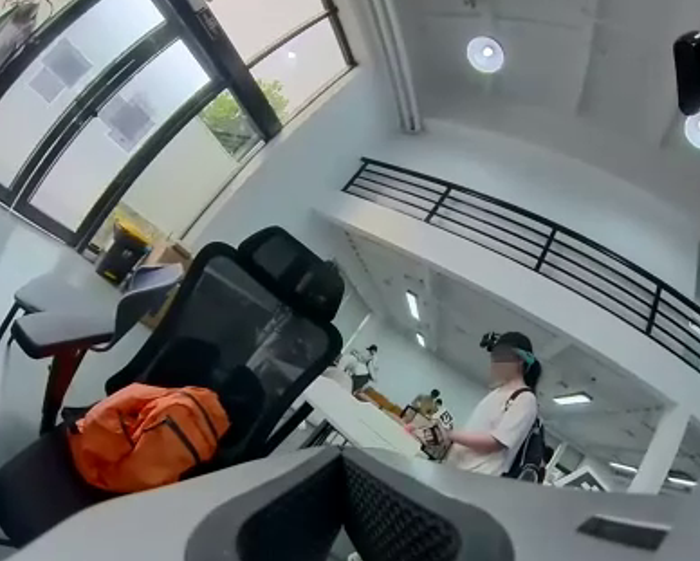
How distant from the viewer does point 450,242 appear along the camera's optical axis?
125.89 inches

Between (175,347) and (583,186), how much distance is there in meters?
4.61

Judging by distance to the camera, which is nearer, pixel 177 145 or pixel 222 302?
pixel 222 302

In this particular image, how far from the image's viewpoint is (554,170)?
127.27 inches

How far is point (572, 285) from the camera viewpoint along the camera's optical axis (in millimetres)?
2661

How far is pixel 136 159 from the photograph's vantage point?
226.9cm

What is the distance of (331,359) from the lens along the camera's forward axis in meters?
0.85

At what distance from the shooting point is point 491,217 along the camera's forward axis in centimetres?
331.8

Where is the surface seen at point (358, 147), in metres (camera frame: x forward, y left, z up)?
(4.147, -0.125, 2.128)

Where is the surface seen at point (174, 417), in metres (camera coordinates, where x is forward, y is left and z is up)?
(0.464, 0.364, -0.276)

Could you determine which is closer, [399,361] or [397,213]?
[397,213]

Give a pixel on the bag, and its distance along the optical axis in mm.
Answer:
(147, 439), 412 mm

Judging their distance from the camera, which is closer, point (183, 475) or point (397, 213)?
point (183, 475)

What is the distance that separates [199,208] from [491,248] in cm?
361.7

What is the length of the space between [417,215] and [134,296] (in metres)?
3.47

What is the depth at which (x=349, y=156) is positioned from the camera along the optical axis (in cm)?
410.4

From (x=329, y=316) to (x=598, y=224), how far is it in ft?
12.61

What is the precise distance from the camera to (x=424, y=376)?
19.346ft
